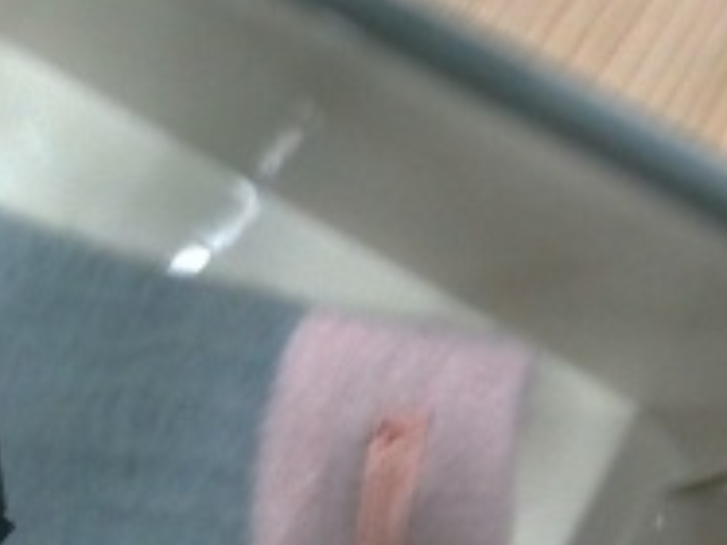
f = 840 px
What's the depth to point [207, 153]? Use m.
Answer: 0.221
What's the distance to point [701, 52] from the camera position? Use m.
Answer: 0.244
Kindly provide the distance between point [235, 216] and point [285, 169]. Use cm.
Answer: 2.3
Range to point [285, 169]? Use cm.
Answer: 20.5
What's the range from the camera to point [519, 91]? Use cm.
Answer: 14.0
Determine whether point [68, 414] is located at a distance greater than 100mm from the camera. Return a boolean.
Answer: true
